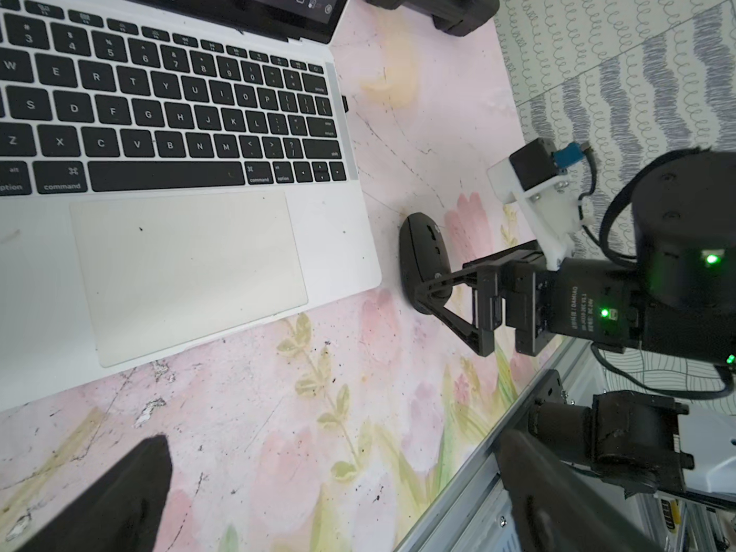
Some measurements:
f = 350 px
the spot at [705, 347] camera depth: 0.233 metres
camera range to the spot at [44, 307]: 0.162 metres
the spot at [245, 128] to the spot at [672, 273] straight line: 0.273 metres
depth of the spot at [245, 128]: 0.249 metres
